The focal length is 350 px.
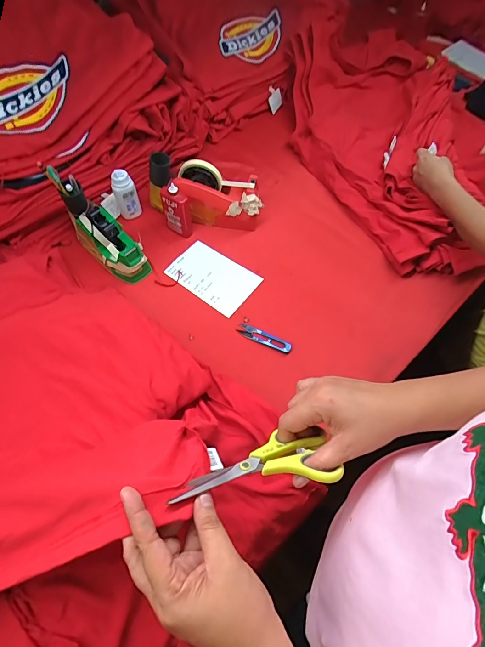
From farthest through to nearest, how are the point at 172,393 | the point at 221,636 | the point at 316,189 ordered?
the point at 316,189 → the point at 172,393 → the point at 221,636

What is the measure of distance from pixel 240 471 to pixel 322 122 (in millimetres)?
875

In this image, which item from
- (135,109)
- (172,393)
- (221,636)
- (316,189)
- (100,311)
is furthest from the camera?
(316,189)

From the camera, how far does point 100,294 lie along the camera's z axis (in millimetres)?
614

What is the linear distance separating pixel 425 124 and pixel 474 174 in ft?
0.552

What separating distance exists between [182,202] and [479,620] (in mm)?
656

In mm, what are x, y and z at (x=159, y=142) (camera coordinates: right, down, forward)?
(-178, -386, 755)

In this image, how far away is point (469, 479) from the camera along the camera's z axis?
238 millimetres

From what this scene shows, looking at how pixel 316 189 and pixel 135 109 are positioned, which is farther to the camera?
pixel 316 189

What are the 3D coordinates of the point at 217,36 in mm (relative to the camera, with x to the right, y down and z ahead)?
(-58, -676, 834)

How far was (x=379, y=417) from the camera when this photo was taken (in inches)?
13.80

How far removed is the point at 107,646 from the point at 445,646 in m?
0.396

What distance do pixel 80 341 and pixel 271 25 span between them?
35.89 inches

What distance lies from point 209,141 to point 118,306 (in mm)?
524

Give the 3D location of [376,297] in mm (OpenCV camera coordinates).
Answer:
(266, -51, 700)

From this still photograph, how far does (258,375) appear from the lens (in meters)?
0.586

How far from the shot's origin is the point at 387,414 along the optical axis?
0.351 meters

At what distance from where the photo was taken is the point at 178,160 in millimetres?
814

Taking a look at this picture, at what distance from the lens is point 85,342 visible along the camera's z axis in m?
0.537

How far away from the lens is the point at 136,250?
0.648m

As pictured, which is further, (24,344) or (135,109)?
(135,109)

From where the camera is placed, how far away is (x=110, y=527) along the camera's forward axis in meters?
0.309
